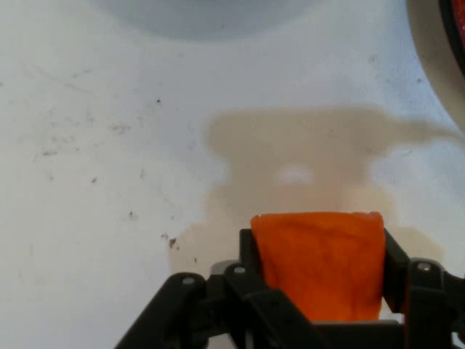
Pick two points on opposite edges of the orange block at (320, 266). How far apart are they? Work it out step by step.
Actual size ≈ 4.3 cm
Edges: (261, 266), (383, 266)
Apparent size = 383 - 261 = 122 px
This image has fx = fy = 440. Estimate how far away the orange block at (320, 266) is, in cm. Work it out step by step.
Distance from the camera = focal length × actual size / apparent size = 440 × 4.3 / 122 = 15.5 cm
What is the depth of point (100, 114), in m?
0.266
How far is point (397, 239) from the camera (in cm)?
23.2
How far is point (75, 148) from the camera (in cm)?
27.3
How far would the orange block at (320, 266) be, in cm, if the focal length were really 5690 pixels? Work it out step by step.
Distance from the camera = focal length × actual size / apparent size = 5690 × 4.3 / 122 = 200.5 cm
